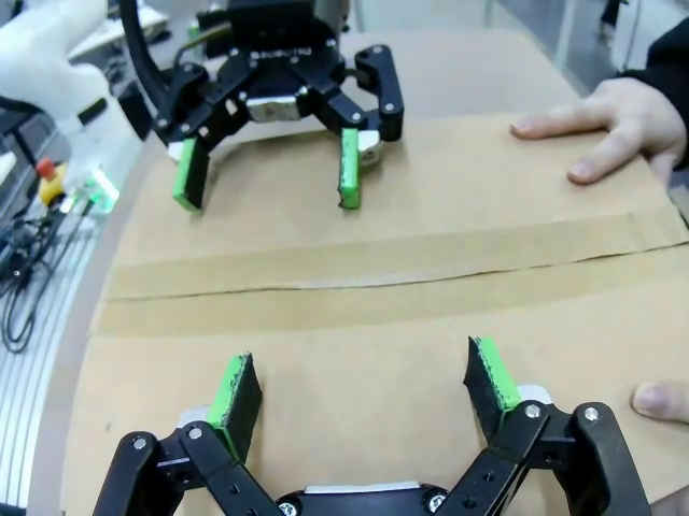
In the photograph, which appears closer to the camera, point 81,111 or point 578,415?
point 578,415

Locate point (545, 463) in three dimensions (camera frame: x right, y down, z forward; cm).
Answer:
(5.3, 5.3, 8.6)

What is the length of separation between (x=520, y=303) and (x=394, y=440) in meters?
0.076

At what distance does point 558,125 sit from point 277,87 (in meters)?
0.176

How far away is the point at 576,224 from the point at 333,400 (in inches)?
5.88

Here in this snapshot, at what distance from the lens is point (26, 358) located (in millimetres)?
450

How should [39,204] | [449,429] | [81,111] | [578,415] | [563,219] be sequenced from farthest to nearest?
[39,204]
[81,111]
[563,219]
[449,429]
[578,415]

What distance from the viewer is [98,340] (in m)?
0.175

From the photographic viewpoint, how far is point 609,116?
0.680 feet

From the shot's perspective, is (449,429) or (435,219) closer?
(449,429)

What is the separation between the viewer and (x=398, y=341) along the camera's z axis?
0.158 metres

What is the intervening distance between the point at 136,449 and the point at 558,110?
27.8 cm

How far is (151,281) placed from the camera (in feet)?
0.635

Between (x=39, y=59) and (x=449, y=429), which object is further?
(x=39, y=59)

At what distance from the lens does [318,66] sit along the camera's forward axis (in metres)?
0.206

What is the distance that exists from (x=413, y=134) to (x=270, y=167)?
0.091 m

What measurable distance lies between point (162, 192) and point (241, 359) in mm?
159

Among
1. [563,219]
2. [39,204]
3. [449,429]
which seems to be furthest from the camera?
[39,204]

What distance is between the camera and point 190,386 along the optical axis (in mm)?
154

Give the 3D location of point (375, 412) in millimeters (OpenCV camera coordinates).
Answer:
(11, 55, 142)

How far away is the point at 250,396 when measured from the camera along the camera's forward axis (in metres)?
0.129

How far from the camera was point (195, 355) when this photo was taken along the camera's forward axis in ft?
0.544

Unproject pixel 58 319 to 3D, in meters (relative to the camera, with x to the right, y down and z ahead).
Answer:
(-0.440, 0.082, 0.485)
